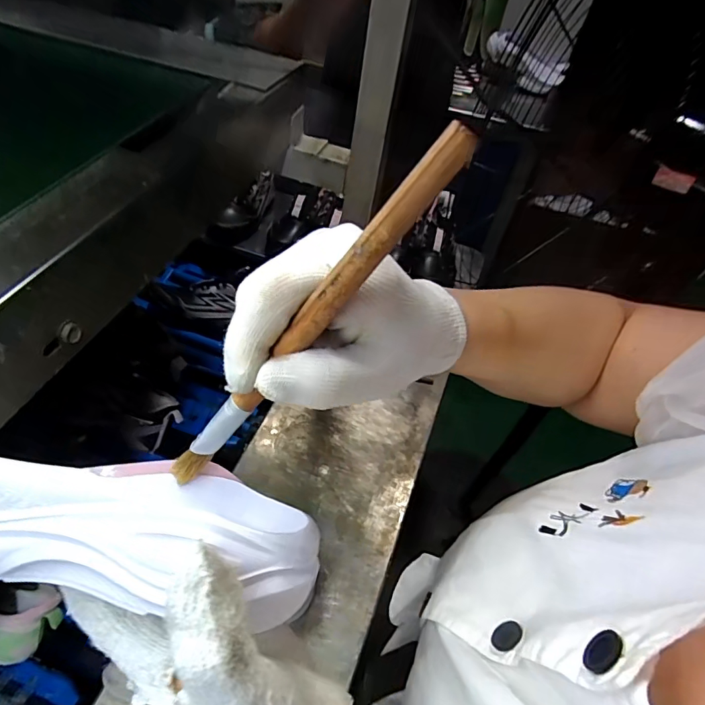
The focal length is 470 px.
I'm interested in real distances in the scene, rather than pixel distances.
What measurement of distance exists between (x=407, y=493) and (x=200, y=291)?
520 mm

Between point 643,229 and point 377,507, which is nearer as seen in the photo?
point 377,507

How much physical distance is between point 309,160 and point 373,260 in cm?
52.4

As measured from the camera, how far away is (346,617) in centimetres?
51.3

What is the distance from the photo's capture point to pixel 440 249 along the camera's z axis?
959mm

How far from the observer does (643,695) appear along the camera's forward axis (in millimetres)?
153

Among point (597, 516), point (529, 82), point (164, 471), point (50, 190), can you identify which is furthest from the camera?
point (529, 82)

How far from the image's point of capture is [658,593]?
7.94 inches

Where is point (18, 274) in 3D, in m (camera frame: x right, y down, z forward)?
(-0.212, -0.049, 0.284)

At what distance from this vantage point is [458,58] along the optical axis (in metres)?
1.981

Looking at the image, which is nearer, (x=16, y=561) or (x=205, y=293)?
(x=16, y=561)

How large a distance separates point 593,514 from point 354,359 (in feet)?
0.555

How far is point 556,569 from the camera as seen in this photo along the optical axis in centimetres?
25.0

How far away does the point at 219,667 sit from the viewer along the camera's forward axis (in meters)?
0.140

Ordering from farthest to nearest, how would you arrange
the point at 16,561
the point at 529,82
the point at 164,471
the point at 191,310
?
the point at 529,82
the point at 191,310
the point at 164,471
the point at 16,561

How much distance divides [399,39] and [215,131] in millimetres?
221

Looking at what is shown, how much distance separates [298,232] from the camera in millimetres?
921

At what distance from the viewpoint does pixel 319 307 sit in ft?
0.534

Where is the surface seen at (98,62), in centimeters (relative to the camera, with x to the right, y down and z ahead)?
(-29.6, -33.2, 54.8)

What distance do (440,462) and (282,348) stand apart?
4.366ft

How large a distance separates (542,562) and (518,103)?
192.6cm

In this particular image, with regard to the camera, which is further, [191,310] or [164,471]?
[191,310]

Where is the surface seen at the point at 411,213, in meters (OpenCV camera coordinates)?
(0.017, -0.040, 0.144)
